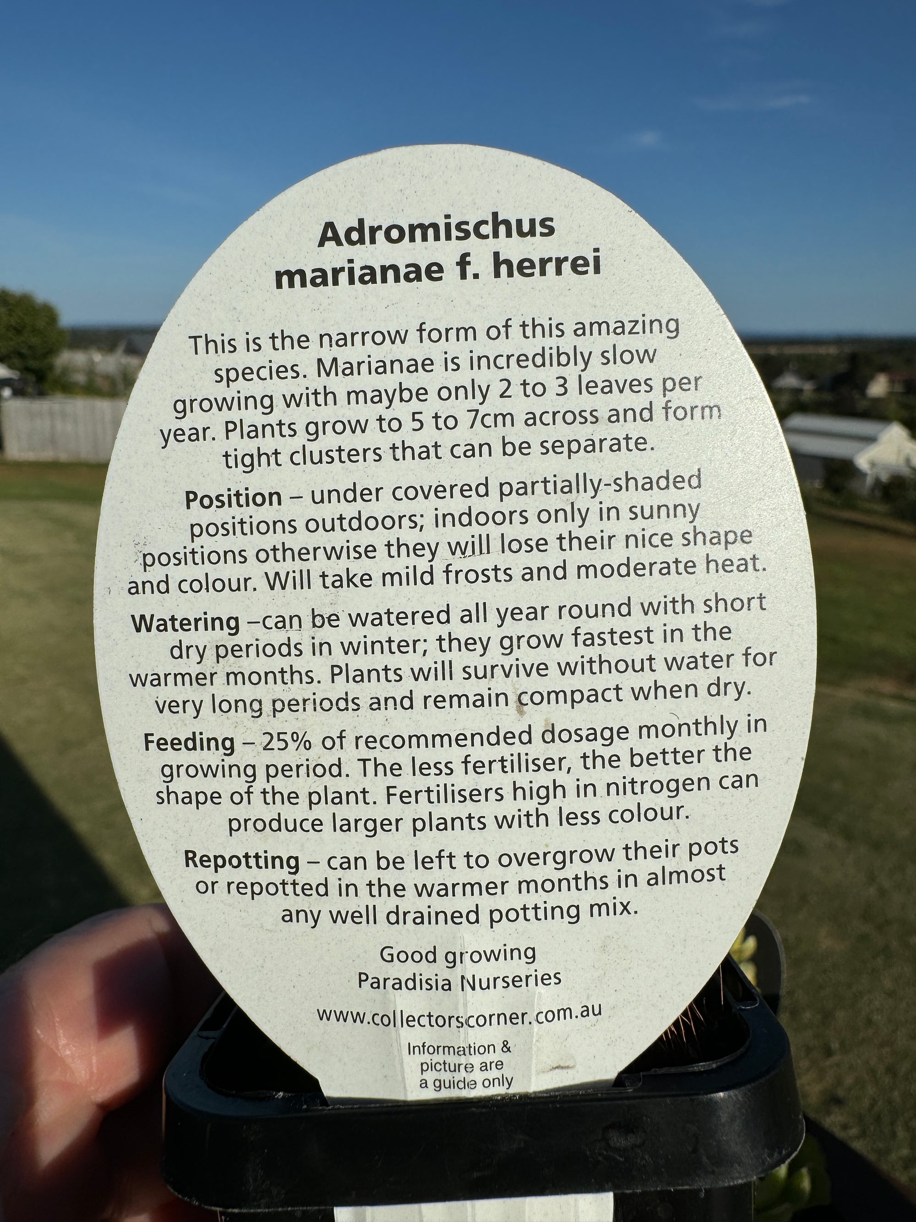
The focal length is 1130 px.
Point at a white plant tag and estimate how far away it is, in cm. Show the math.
Pixel: (455, 622)
Endpoints: (433, 145), (477, 1091)
Span in the image = sqrt((477 - 433)^2 + (1091 - 145)^2) = 947 px
Actual span: about 9.6 cm
Depth = focal length * actual span / span in the image = 1130 * 9.6 / 947 = 11.5 cm
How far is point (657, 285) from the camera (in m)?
0.12
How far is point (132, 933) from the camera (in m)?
0.12
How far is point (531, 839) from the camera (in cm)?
11.5
